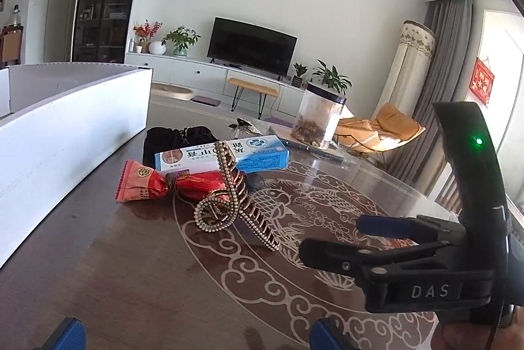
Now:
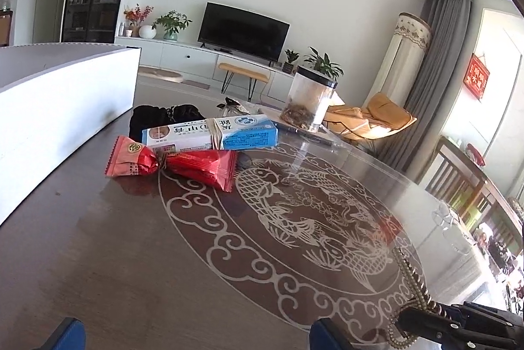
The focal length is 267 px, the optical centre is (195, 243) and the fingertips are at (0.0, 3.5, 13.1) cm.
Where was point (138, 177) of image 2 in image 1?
[149, 201]
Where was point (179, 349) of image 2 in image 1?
out of view
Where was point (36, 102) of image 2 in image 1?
[49, 128]
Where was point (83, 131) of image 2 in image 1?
[96, 153]
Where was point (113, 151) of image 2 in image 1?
[123, 176]
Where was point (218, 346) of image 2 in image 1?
out of view
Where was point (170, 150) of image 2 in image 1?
[183, 174]
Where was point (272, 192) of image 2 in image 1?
[284, 213]
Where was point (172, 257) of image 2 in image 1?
[186, 281]
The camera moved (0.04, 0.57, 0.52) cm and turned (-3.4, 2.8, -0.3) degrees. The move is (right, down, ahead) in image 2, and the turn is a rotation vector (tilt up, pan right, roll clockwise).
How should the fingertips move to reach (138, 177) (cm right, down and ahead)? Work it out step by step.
In image 1: (149, 201)
Lens distortion: small
Corrected for the turn = (149, 201) rotated by (3.4, -2.8, 0.3) degrees = (135, 184)
Shift in y = 184 - 177 = 7 px, too small to triangulate
Depth by eye ≈ 24.9 cm
Right of the camera ≈ -5.5 cm
Down from the camera ≈ -6.4 cm
From the fingertips = (right, down, depth) - fingertips = (-5.5, -6.4, 24.9) - (0.0, 3.5, 13.1) = (-5.5, -9.9, 11.8) cm
Would the fingertips close on that exact spot? no
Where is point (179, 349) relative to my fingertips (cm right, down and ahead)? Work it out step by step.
In image 1: out of view, so can't triangulate
Depth by eye ≈ 14.7 cm
Right of the camera ≈ -1.0 cm
Down from the camera ≈ 6.1 cm
From the fingertips = (right, down, depth) - fingertips = (-1.0, 6.1, 14.7) - (0.0, 3.5, 13.1) = (-1.0, 2.6, 1.6) cm
Would the fingertips close on that exact spot? no
